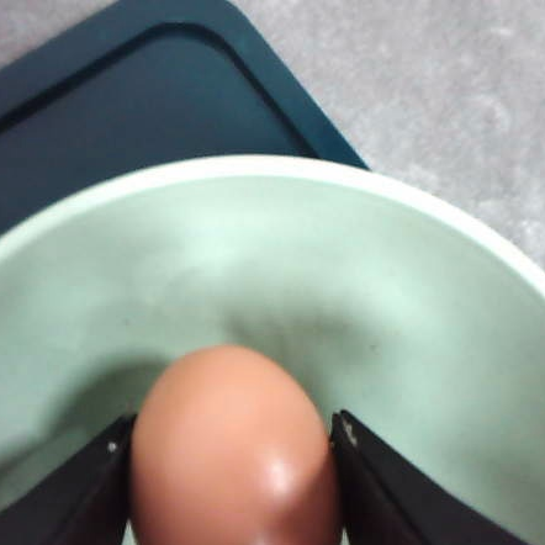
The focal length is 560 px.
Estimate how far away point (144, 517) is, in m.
0.106
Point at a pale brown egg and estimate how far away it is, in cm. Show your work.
Position in the image: (237, 502)
Edges: (131, 468), (333, 468)
Size in the image = 333 − 131 = 202 px
True size ≈ 3.9 cm
Depth = focal length × true size ÷ size in the image = 560 × 3.9 ÷ 202 = 10.8 cm
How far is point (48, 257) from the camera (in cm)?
9.8
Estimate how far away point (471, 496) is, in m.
0.122
